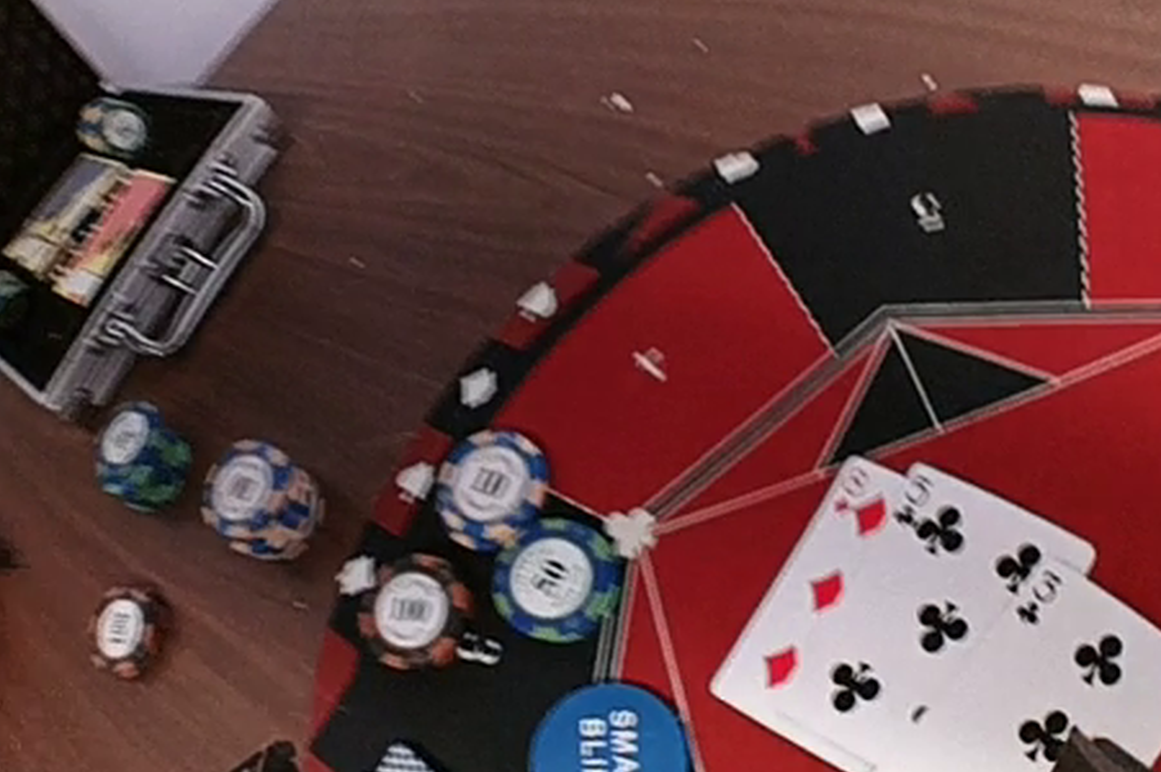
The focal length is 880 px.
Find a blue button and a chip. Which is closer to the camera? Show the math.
Blue button: at (611, 747), depth ≈ 23.7 cm
Chip: at (559, 575), depth ≈ 26.8 cm
Depths: 23.7 < 26.8
Closer to the camera: blue button
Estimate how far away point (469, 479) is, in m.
0.30
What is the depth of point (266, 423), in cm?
35.2
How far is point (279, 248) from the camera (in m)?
0.41
